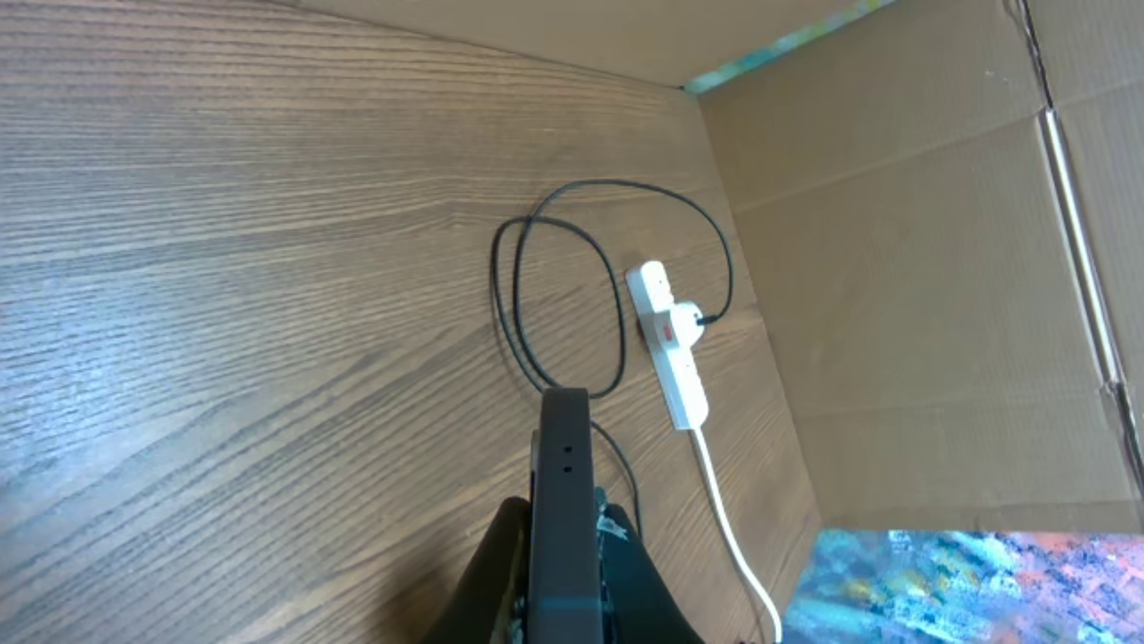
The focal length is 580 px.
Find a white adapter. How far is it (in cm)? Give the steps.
Position in the image: (669, 321)
Opposite edges: (652, 262), (704, 420)
Size in the image = √((704 - 652)² + (420 - 262)²) = 166 px
Real size ≈ 20.6 cm
Depth = focal length · real size / size in the image = 580 · 20.6 / 166 = 72.0 cm
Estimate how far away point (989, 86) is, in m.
0.78
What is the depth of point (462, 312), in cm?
48.3
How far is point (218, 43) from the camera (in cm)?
36.9
